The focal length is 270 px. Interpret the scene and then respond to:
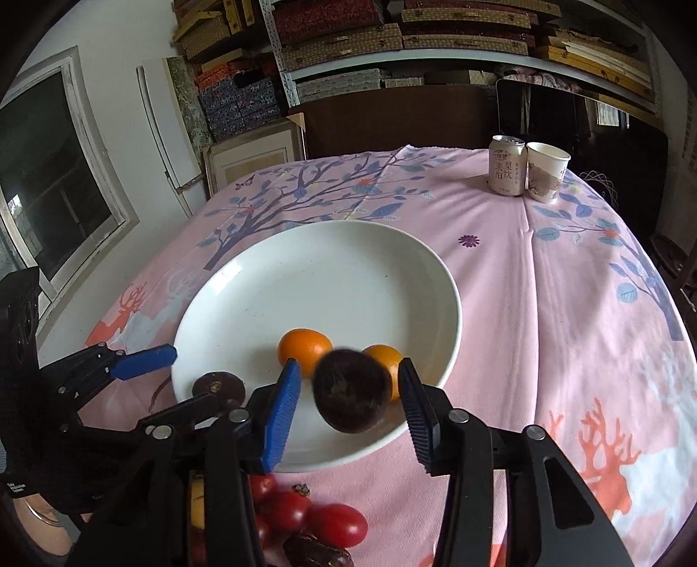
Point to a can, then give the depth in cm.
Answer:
(505,164), 31.8 cm

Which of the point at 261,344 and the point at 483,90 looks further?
the point at 483,90

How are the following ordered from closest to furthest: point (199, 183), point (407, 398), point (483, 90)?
point (407, 398), point (483, 90), point (199, 183)

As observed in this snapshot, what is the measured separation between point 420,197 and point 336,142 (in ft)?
3.023

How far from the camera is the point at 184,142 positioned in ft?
3.689

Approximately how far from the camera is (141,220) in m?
1.018

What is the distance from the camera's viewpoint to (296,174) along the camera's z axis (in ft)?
1.844

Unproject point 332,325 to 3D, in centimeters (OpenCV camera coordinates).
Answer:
(-1.6, 2.5, 23.7)

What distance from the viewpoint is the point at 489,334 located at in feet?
0.656

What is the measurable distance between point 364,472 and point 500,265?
9.22 inches

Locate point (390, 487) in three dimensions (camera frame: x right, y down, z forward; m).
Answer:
(0.025, 0.121, 0.138)

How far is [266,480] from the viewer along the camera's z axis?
0.135m

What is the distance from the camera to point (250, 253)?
29.5cm

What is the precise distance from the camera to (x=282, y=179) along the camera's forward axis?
1.828 ft

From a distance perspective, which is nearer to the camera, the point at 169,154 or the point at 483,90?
the point at 483,90

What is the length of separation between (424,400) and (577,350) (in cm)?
18.0

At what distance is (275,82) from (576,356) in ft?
4.997

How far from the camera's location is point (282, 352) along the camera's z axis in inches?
7.49
